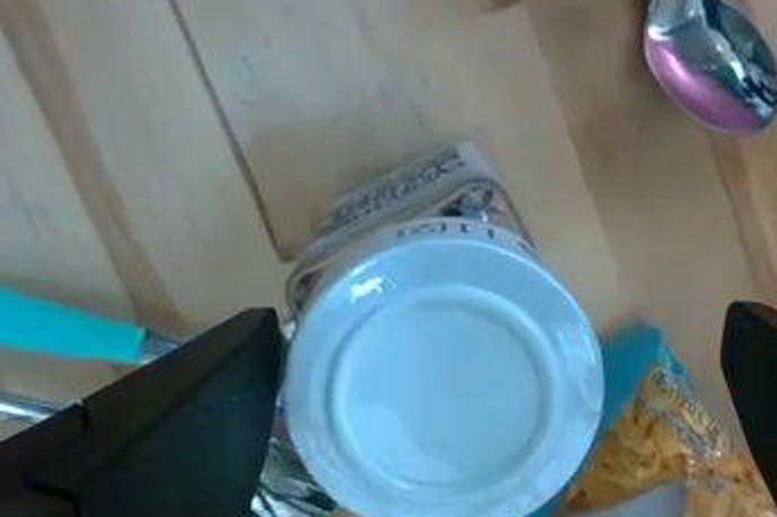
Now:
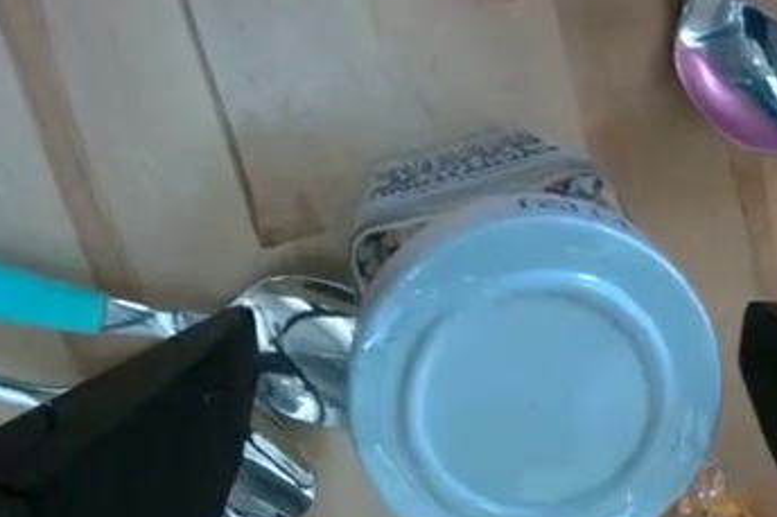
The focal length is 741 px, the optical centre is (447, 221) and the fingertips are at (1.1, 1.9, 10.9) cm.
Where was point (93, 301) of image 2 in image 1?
[131, 333]
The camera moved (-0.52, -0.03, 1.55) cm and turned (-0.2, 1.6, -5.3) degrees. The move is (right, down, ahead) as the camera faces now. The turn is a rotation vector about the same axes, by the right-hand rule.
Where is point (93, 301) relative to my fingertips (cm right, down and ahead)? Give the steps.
In image 1: (131, 333)
Lens distortion: small
With the camera's turn undone = (131, 333) rotated by (0.2, -1.6, 5.3) degrees = (97, 301)
Disparity in x = 97 − 93 = 4 px, too small to triangulate
Depth by eye ≈ 17.9 cm
Right of the camera = (x − centre x) × depth ÷ focal length = (93 − 447) × 17.9 ÷ 741 = -8.6 cm
Down from the camera = (y − centre y) × depth ÷ focal length = (301 − 221) × 17.9 ÷ 741 = 1.9 cm
Offset = (right, down, depth) − fingertips = (-8.6, 1.9, 17.9) − (1.1, 1.9, 10.9) = (-9.7, 0.0, 7.0) cm
Is that point where the fingertips would close? no
